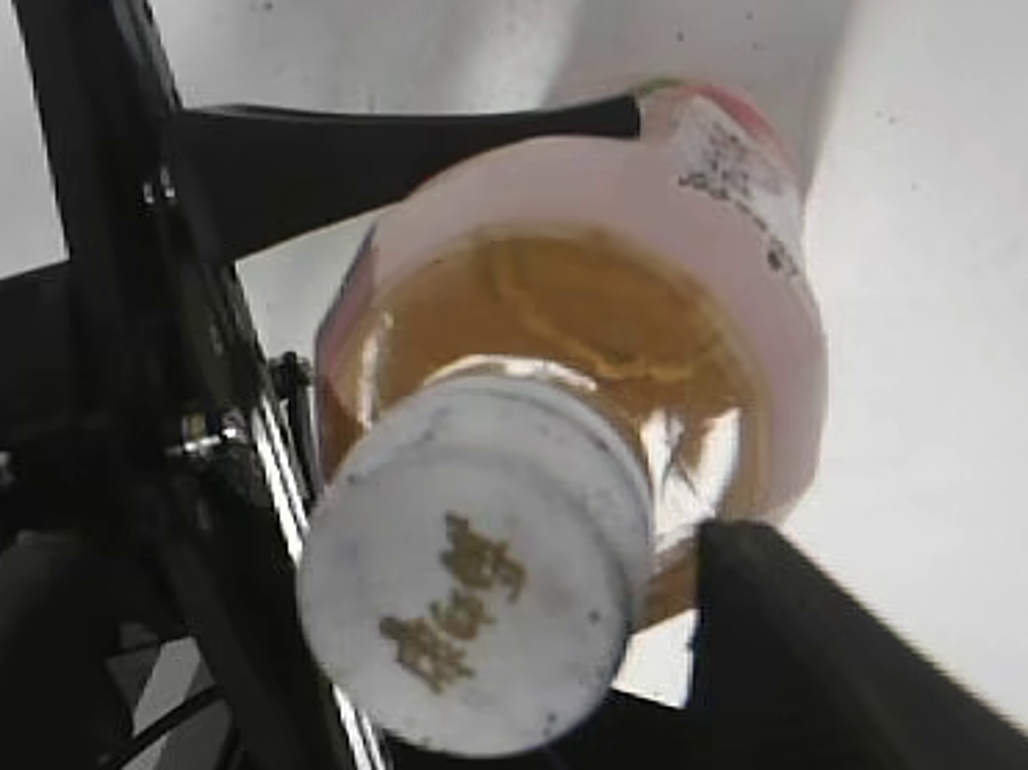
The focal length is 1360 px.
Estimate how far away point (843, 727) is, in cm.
8.5
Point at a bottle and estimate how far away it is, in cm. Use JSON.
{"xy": [572, 353], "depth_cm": 13.5}
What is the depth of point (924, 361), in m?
0.304
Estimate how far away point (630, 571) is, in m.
0.106
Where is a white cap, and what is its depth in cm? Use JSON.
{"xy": [477, 549], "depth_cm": 10.5}
